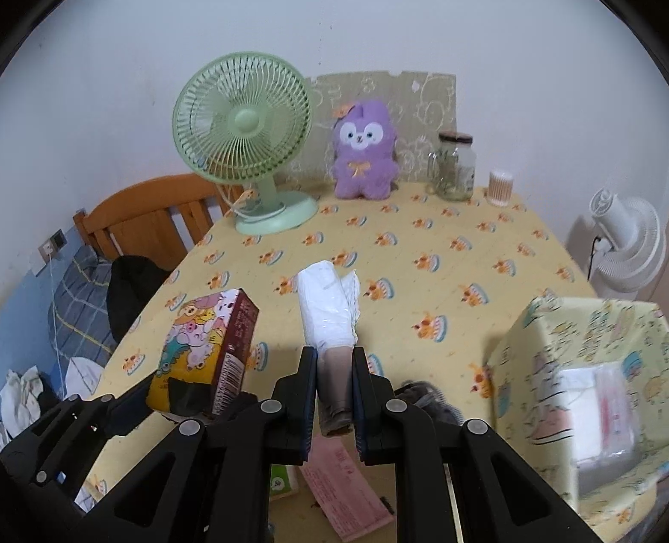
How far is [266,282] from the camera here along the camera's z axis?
36.0 cm

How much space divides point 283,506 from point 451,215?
50.1cm

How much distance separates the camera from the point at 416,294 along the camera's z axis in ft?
1.004

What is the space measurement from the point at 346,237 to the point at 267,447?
38.3 centimetres

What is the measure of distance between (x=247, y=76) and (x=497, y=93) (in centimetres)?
54.4

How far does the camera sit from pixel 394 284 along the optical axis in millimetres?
325

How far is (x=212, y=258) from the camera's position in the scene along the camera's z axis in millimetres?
438

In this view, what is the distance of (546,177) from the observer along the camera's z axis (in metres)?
0.514

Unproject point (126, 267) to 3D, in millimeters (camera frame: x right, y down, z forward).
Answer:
(-654, -27, 642)

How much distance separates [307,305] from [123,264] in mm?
819

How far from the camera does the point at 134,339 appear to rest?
11.59 inches

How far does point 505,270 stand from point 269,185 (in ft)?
1.435

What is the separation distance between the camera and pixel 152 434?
0.183 metres

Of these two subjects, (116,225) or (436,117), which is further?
(116,225)

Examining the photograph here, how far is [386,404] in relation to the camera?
7.7 cm

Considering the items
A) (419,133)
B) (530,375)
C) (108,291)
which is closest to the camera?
(530,375)

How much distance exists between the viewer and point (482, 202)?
502 mm

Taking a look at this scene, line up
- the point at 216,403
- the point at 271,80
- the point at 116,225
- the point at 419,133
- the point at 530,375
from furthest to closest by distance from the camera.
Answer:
the point at 116,225
the point at 419,133
the point at 271,80
the point at 530,375
the point at 216,403

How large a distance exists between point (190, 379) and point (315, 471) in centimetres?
12.5

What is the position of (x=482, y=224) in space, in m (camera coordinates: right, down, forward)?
(0.268, -0.089, 0.422)

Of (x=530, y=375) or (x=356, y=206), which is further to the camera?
(x=356, y=206)

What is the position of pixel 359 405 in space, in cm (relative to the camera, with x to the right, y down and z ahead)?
(0.8, 4.4, 7.9)

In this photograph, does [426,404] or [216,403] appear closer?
[216,403]
